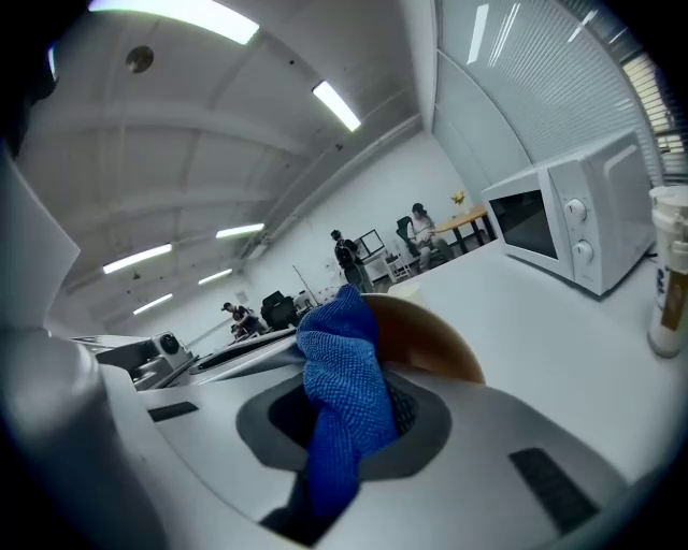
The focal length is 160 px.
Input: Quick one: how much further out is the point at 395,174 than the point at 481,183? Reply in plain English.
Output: Around 4.0 feet, I think.
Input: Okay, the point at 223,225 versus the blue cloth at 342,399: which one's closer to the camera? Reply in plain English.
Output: The blue cloth at 342,399, I think.
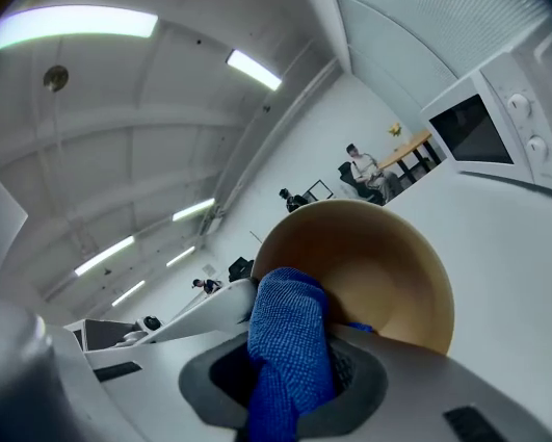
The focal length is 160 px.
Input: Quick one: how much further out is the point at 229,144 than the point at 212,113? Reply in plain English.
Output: Around 3.3 feet, I think.
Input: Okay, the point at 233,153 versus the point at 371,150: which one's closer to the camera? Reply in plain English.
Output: The point at 371,150, I think.
